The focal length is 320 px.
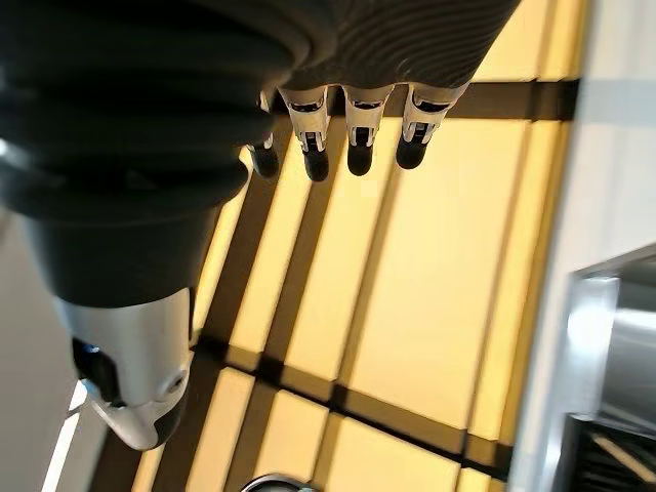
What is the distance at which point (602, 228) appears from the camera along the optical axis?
0.46 metres

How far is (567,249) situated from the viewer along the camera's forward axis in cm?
54.2

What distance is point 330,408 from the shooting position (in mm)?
761

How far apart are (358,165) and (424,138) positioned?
0.04m

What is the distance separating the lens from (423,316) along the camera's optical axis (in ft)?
2.34

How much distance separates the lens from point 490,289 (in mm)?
663

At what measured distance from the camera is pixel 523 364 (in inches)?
24.16

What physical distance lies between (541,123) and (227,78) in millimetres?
822

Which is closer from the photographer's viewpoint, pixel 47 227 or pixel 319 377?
pixel 47 227

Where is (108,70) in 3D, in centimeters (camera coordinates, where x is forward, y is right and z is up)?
(4.6, -2.9, 2.7)

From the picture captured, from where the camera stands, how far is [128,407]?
0.08 meters

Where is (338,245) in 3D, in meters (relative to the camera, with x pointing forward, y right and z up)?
(0.816, 0.066, 0.041)

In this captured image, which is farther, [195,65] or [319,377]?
[319,377]

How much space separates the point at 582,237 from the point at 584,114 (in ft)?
0.83

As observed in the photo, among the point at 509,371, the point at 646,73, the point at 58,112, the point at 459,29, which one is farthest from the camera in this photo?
the point at 509,371

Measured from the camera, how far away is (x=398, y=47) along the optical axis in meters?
0.08

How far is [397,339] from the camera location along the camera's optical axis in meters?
0.73

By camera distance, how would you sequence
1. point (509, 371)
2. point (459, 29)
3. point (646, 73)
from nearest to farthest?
point (459, 29) < point (646, 73) < point (509, 371)

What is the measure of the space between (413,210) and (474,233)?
0.454ft

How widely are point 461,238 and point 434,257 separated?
2.75 inches

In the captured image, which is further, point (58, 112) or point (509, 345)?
point (509, 345)

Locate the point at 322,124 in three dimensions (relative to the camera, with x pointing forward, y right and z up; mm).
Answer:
(145, 4, 61)

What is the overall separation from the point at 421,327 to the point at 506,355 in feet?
0.54
